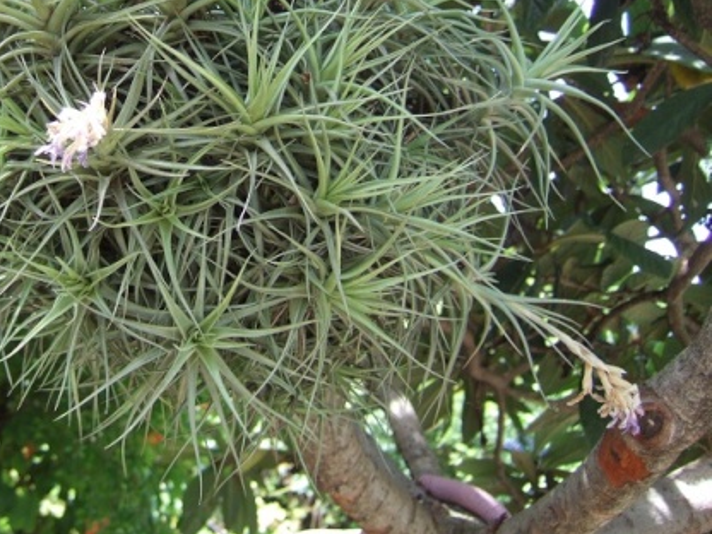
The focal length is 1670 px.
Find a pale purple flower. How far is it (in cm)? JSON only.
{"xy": [76, 132], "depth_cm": 76.6}
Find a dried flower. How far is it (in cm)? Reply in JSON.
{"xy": [611, 387], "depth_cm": 86.4}
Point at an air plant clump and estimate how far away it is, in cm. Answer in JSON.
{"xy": [182, 160], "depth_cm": 82.0}
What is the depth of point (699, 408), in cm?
99.8
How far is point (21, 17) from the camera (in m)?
0.844
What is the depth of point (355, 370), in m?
0.905
